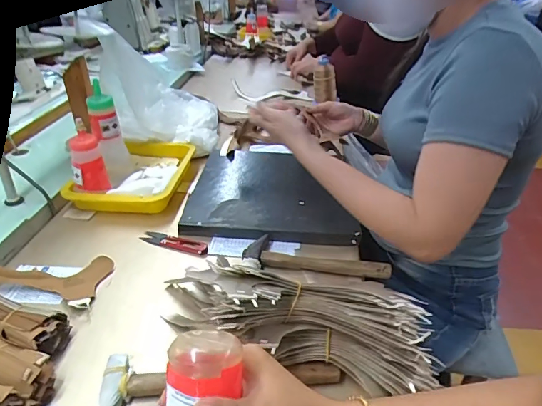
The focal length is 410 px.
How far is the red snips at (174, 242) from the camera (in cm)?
66.1
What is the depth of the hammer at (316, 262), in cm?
63.0
